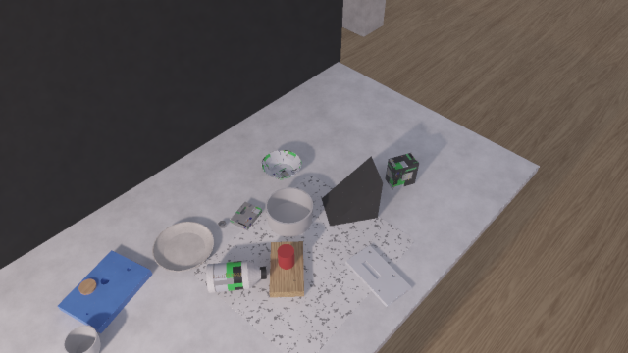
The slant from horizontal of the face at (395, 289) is 1 degree.
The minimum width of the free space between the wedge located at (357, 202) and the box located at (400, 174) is 6.8 centimeters.
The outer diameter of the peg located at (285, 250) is 4.0 centimeters.
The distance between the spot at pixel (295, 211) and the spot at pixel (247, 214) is 12.8 centimeters.
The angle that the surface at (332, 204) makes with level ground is 46 degrees.
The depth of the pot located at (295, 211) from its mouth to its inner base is 5.3 centimeters.
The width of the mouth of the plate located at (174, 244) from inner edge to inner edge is 14.7 centimeters.
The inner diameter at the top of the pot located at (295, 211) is 11.5 centimeters.
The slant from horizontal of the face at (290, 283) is 1 degree.
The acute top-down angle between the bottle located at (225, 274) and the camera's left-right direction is 7 degrees.
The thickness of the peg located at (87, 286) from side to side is 3.8 centimeters.
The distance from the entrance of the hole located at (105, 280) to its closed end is 1.6 centimeters.
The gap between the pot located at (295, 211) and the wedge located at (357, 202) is 3.8 centimeters.
